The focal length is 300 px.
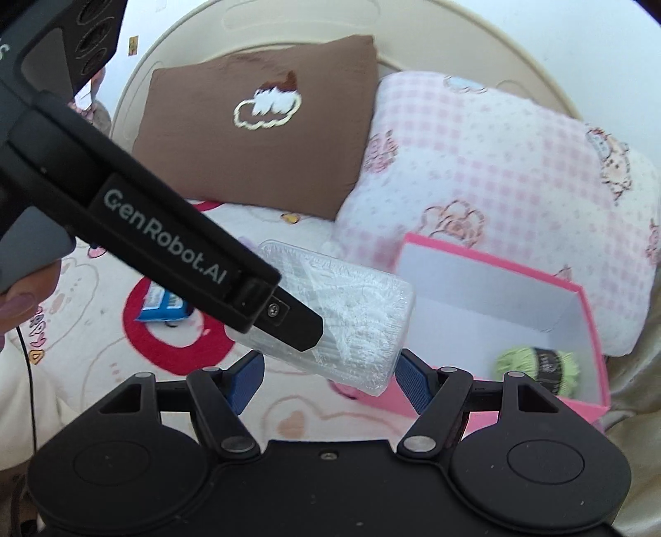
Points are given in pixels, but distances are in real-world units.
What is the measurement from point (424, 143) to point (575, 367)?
39.7cm

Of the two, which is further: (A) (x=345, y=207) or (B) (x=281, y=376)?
(A) (x=345, y=207)

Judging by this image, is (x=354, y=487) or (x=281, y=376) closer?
(x=354, y=487)

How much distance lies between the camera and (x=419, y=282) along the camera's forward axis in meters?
0.452

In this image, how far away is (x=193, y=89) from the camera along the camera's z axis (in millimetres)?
571

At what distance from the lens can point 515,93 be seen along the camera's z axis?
1.342 ft

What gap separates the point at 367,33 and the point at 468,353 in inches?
24.05

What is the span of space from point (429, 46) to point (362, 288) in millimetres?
567

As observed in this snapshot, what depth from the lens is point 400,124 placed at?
44.8 centimetres

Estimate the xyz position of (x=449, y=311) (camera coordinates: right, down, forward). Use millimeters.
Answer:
(189, 39, 449)

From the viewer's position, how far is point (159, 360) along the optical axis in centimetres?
36.6

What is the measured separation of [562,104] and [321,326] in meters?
0.625

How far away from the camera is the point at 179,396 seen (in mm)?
84

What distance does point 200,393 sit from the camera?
78 mm

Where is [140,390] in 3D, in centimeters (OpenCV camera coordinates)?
(-5.4, 3.0, 7.4)

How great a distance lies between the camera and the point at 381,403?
32.9 centimetres

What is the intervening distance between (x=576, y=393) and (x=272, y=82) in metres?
0.713

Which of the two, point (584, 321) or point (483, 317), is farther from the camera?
point (483, 317)

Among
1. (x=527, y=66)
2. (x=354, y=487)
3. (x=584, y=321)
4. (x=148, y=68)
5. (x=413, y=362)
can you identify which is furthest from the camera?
(x=148, y=68)

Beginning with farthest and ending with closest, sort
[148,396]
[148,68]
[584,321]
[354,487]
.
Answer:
1. [148,68]
2. [584,321]
3. [148,396]
4. [354,487]

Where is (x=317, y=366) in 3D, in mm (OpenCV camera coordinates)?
(-4, 34, 128)

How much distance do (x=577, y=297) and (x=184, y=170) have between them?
0.792 meters

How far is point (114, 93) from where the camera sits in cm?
83.0
